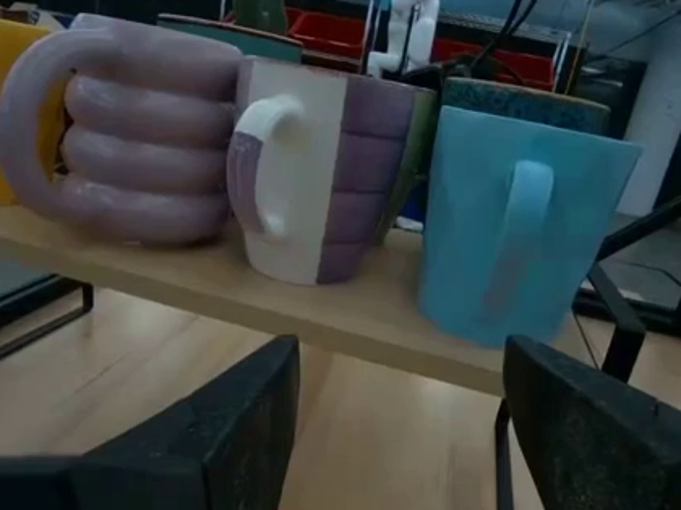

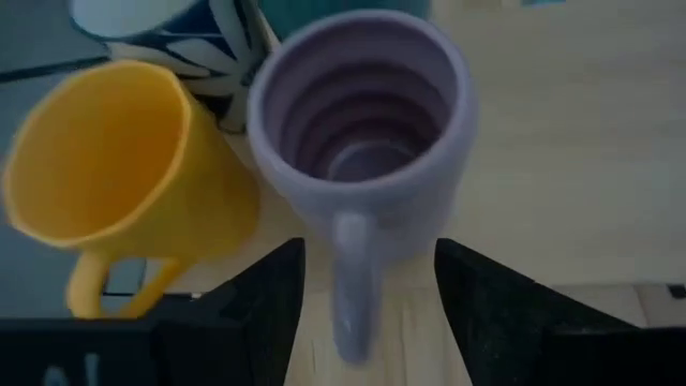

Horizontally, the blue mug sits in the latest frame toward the left.
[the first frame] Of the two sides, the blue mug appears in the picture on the right.
